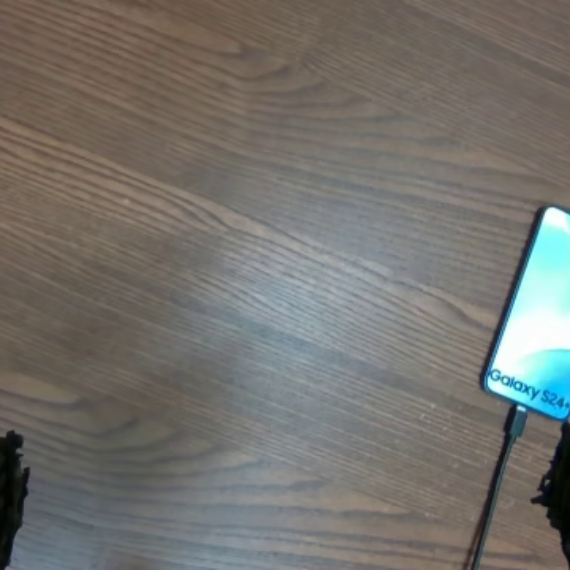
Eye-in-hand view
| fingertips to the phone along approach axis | 28 centimetres |
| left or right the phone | Right |
